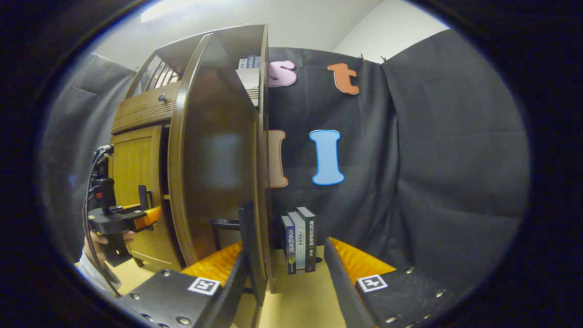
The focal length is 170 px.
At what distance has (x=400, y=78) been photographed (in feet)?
2.431

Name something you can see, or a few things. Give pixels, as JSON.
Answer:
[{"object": "light wooden tabletop", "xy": [296, 312]}]

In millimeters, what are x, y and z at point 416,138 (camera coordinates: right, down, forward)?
(653, -162, 666)

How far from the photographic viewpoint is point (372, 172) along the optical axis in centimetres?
76.8

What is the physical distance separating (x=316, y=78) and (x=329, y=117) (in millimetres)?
288

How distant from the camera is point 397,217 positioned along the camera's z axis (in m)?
0.763

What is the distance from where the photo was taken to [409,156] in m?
0.712

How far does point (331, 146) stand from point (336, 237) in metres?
0.541

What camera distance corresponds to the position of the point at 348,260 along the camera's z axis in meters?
0.099

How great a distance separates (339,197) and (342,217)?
11.7 cm

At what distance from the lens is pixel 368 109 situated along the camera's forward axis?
82.6 cm

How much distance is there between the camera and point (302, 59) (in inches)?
32.64

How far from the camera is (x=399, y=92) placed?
2.513 feet

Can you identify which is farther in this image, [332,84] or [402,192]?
[332,84]

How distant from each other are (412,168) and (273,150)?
72.6 centimetres

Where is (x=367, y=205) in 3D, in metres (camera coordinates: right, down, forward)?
(0.399, 0.239, 0.770)
